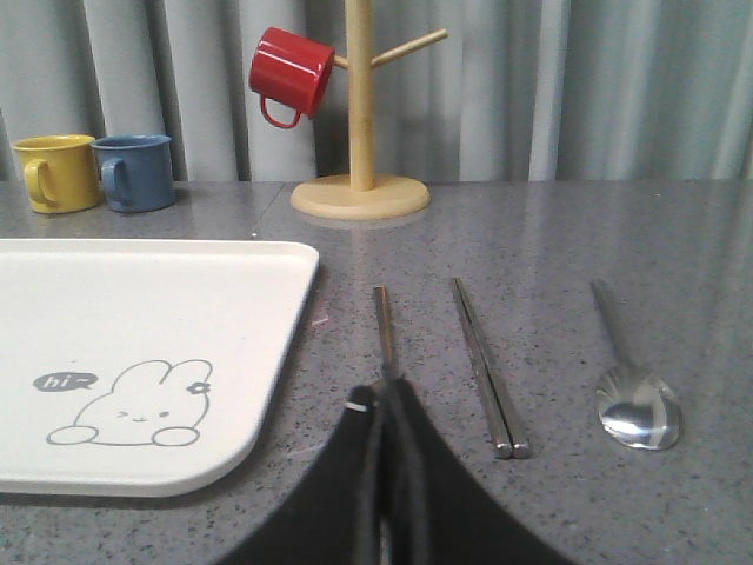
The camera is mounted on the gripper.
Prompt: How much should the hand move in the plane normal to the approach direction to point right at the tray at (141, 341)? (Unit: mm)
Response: Left: 139 millimetres; down: 88 millimetres.

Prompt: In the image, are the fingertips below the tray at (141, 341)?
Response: Yes.

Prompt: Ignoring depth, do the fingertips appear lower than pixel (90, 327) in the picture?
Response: Yes.

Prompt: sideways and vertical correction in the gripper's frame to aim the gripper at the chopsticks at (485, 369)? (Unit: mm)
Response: Right: 55 millimetres; down: 86 millimetres.

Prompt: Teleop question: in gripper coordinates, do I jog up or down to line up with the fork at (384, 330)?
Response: Down.

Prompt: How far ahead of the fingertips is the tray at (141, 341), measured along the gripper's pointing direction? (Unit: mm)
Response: 203 millimetres.

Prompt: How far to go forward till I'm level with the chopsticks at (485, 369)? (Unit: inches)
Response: 6.7 inches.

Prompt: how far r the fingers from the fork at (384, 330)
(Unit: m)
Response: 0.234 metres.

